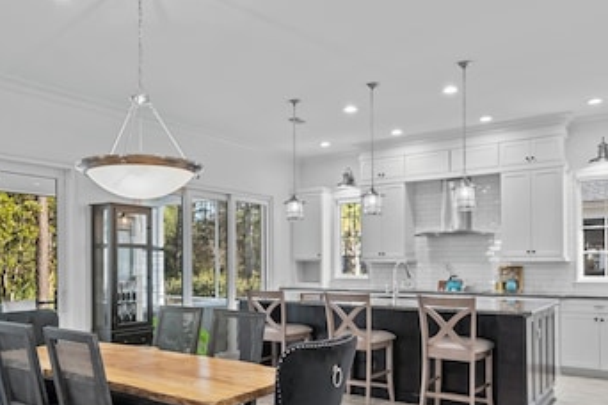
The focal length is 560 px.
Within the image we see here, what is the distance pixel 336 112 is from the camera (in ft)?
20.6

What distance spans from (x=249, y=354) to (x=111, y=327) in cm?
244

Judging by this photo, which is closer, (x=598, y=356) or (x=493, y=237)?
(x=598, y=356)

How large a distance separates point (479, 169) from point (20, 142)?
5.08 metres

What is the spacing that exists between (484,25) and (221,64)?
1.98m

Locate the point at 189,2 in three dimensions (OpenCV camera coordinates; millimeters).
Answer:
(-723, -1226, 3566)

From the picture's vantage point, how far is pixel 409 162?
24.7 ft

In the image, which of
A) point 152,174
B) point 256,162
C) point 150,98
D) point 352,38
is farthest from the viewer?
point 256,162

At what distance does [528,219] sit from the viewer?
666 centimetres

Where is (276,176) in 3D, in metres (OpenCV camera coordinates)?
(-0.42, -0.35, 8.16)

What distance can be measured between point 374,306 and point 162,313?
193cm

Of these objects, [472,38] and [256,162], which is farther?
[256,162]

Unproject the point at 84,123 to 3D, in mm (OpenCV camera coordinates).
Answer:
(-2145, -762, 5385)

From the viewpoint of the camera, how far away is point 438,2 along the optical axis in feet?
12.2

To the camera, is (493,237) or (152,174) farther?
(493,237)

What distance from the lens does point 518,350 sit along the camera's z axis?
435 centimetres

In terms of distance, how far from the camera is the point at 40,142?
4.95 meters

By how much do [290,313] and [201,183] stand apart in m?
2.06

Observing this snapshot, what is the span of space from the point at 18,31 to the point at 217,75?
5.36 ft

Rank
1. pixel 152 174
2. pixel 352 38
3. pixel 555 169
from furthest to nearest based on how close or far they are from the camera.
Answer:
pixel 555 169 → pixel 352 38 → pixel 152 174

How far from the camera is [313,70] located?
4.90 m

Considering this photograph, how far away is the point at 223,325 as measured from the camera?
11.1ft

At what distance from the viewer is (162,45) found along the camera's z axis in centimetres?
422
